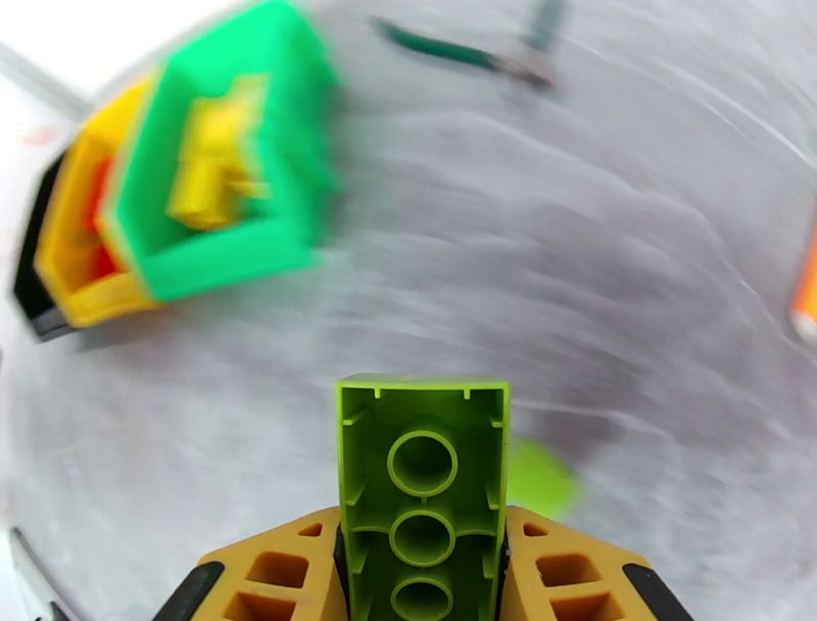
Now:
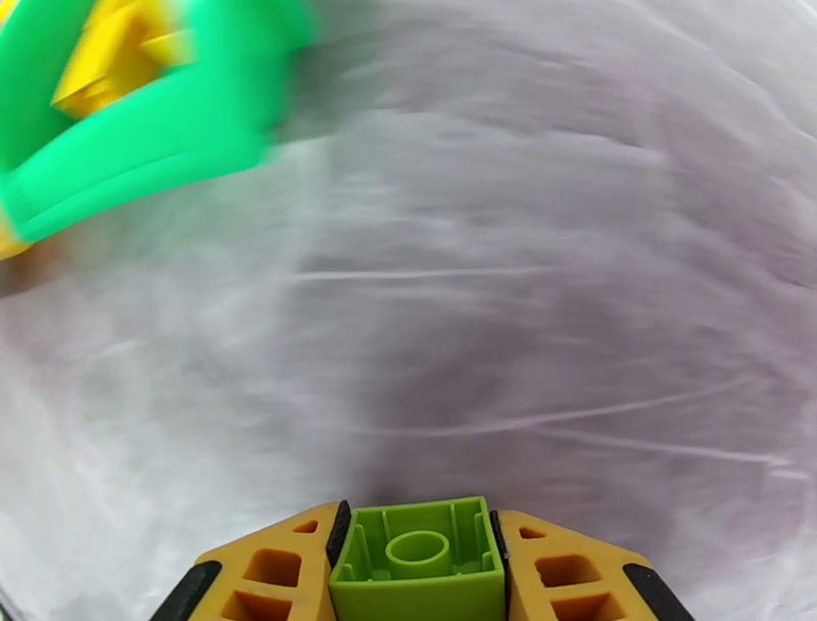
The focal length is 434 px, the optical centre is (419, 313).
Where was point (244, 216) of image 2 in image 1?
[301, 293]
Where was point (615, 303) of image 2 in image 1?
[491, 328]
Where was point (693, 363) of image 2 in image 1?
[544, 358]
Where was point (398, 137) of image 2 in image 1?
[380, 248]
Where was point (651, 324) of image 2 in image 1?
[514, 337]
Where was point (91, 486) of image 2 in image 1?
[187, 463]
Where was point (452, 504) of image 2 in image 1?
moved
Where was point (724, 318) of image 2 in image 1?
[565, 330]
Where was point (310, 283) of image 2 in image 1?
[337, 327]
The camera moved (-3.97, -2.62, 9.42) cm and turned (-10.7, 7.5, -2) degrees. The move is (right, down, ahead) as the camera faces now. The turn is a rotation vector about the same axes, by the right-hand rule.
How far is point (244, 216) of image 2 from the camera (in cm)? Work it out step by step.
Same point in image 1: (301, 293)
Lens distortion: too large to triangulate
Depth ≈ 11.6 cm
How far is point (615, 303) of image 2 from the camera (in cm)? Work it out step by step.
Same point in image 1: (491, 328)
Lens distortion: too large to triangulate
Depth ≈ 9.6 cm
